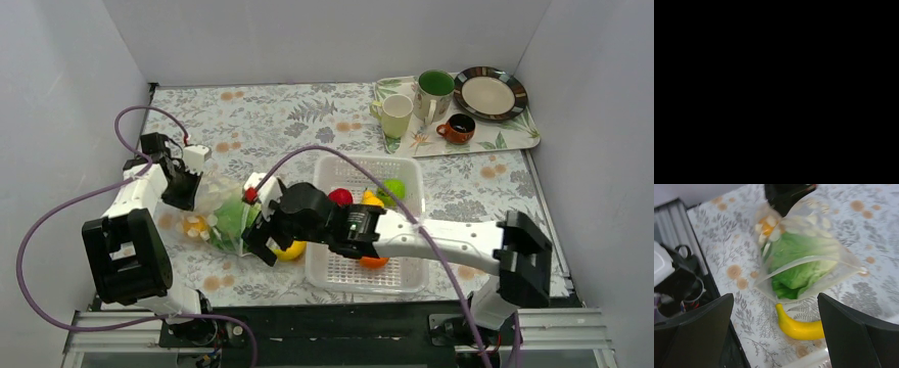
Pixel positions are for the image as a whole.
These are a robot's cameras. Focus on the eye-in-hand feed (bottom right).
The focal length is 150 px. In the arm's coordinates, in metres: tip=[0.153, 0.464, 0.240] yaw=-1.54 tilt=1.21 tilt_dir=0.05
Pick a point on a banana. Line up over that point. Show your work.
Banana: at (801, 327)
Spot straight below the gripper: (780, 314)
Error right in the image: about 0.042 m
Error up in the image: about -0.026 m
Image right, in the arm's axes = (cos(yaw), sin(yaw)) = (cos(-1.54), sin(-1.54)) = (0.031, -1.000)
Image up, in the arm's axes = (-sin(yaw), cos(yaw)) = (1.000, 0.031)
Move = error right * image right + error up * image up = 0.042 * (0.031, -1.000) + (-0.026) * (1.000, 0.031) = (-0.025, -0.043) m
New position = tip + move = (0.153, 0.464) + (-0.025, -0.043) = (0.128, 0.421) m
Distance to move = sqrt((-0.025)^2 + (-0.043)^2) = 0.050 m
Lined up already (within 0.02 m)? 0.050 >= 0.02, so no
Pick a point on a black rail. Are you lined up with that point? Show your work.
Black rail: at (677, 280)
Spot straight below the gripper: (780, 314)
Error right in the image: about -0.181 m
Error up in the image: about 0.052 m
Image right, in the arm's axes = (cos(yaw), sin(yaw)) = (cos(-1.54), sin(-1.54)) = (0.031, -1.000)
Image up, in the arm's axes = (-sin(yaw), cos(yaw)) = (1.000, 0.031)
Move = error right * image right + error up * image up = -0.181 * (0.031, -1.000) + 0.052 * (1.000, 0.031) = (0.046, 0.183) m
New position = tip + move = (0.153, 0.464) + (0.046, 0.183) = (0.199, 0.647) m
Distance to move = sqrt(0.046^2 + 0.183^2) = 0.189 m
Lined up (within 0.02 m)? 0.189 >= 0.02, so no
